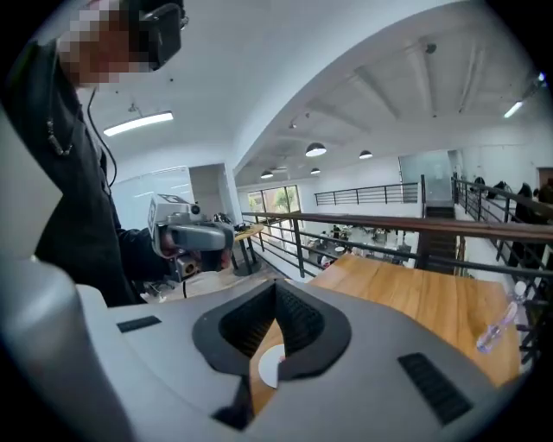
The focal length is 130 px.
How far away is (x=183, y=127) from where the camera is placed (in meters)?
1.808

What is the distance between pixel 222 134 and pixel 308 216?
237.5cm

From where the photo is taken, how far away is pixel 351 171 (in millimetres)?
3984

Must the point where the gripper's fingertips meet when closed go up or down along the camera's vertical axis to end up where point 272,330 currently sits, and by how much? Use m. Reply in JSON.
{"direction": "down", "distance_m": 0.358}

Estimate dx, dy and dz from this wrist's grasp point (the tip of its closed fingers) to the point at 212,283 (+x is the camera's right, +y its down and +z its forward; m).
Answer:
(-0.942, 0.909, 1.668)

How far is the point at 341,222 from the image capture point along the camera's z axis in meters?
0.927

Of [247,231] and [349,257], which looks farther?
[247,231]

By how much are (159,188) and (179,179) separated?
394mm

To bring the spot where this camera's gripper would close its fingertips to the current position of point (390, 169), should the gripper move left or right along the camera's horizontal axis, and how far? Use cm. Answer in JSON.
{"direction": "right", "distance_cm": 336.7}

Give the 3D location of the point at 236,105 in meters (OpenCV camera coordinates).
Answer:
(-0.676, -1.991, 1.793)

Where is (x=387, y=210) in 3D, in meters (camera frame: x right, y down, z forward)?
(3.500, -0.321, 3.360)

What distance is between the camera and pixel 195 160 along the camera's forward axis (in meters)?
2.094

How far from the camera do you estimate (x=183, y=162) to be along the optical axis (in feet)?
6.534

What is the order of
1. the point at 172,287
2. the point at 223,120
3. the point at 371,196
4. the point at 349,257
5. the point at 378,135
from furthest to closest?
the point at 371,196, the point at 378,135, the point at 223,120, the point at 172,287, the point at 349,257

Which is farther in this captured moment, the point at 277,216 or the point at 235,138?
the point at 235,138

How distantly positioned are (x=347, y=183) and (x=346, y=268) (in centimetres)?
448.3

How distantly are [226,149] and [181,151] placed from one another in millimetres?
860

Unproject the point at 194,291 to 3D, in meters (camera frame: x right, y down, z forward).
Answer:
(-1.175, 1.037, 1.603)

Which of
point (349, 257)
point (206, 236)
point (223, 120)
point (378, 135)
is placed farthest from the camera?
point (378, 135)

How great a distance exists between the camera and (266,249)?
2426 mm

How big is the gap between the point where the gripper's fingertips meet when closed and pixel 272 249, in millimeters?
2291

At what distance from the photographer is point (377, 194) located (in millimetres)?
3538

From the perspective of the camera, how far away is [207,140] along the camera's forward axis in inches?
83.69

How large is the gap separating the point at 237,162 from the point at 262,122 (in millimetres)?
1103

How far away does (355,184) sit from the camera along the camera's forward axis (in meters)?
4.014

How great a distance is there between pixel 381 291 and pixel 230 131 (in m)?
3.139
